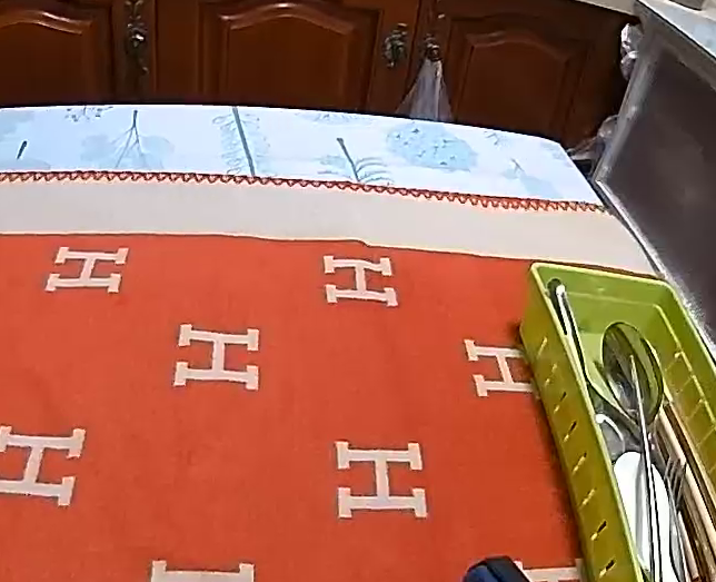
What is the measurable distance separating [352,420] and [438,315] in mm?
109

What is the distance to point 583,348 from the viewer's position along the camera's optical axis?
44.7 centimetres

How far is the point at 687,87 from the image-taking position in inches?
35.53

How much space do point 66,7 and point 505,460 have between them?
30.99 inches

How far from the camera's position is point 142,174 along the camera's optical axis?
0.500m

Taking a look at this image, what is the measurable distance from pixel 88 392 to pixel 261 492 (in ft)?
0.359

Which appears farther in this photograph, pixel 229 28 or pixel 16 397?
pixel 229 28

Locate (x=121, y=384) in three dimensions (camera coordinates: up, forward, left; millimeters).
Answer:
(-50, 350, 127)

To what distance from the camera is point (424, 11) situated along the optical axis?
940 mm

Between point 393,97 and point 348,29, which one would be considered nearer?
point 348,29

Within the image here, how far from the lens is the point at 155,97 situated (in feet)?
3.027

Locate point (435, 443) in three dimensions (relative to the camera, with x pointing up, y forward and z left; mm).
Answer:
(-81, 366, -44)

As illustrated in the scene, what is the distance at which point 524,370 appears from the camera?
1.392 ft

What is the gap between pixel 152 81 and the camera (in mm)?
905

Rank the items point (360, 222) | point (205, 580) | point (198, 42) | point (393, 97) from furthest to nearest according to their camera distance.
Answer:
point (393, 97) > point (198, 42) > point (360, 222) > point (205, 580)

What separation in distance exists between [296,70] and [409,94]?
0.176m

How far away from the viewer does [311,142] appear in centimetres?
58.8

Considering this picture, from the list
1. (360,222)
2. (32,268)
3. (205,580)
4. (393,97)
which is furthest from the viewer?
(393,97)

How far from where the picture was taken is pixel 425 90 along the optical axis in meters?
1.002

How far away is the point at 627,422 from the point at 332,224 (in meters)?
0.242

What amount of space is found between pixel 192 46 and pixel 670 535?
82.9 centimetres

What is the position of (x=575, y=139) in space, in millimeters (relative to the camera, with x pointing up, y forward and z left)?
(264, 1142, -391)

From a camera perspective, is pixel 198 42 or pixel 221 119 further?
pixel 198 42
